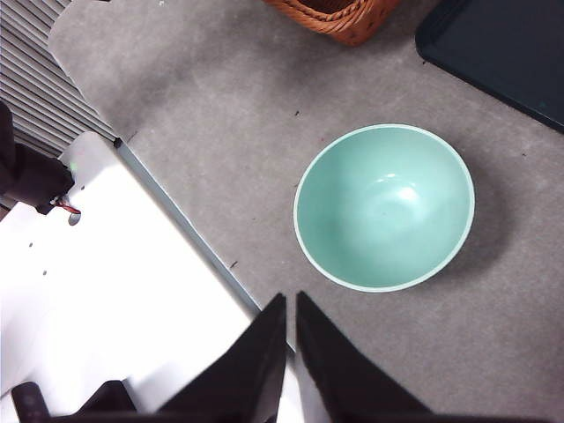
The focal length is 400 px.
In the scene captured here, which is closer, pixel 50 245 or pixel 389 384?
pixel 389 384

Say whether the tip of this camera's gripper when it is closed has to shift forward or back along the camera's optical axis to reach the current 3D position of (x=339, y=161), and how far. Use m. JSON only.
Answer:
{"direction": "forward", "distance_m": 0.180}

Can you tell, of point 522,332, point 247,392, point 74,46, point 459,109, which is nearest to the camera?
point 247,392

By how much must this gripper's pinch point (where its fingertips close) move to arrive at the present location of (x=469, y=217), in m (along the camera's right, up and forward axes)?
(0.105, 0.026, 0.112)

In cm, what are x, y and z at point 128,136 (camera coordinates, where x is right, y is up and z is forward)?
(-19.1, 8.8, 47.4)

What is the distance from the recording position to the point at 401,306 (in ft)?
0.97

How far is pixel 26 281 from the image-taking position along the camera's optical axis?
0.46 m

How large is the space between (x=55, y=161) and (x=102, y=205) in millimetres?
86

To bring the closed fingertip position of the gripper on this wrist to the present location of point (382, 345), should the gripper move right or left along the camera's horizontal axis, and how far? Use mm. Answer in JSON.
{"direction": "right", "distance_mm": 67}

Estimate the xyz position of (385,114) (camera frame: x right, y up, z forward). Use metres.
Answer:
(0.085, 0.085, 0.350)

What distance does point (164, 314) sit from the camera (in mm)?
373

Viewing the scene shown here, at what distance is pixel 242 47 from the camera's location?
17.58 inches

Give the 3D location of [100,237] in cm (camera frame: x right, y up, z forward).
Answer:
(-20.7, -3.0, 43.9)

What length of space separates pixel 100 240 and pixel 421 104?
0.36 metres

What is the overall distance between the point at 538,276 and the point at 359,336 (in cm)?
12.9

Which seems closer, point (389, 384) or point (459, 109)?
point (389, 384)

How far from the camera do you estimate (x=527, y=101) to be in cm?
29.9

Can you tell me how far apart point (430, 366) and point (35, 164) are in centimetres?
43.9

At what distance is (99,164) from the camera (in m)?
0.48

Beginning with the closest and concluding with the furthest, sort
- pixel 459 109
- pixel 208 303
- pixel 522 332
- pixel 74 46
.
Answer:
1. pixel 522 332
2. pixel 459 109
3. pixel 208 303
4. pixel 74 46

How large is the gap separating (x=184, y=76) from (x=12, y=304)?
13.04 inches

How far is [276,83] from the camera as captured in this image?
1.346 ft

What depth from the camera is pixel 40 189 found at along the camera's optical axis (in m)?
0.45

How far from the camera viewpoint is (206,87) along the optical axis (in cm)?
44.9

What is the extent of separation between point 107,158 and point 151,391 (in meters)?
0.27

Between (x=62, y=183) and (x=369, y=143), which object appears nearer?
(x=369, y=143)

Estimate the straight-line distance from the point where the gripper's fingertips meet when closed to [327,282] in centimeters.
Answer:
20.5
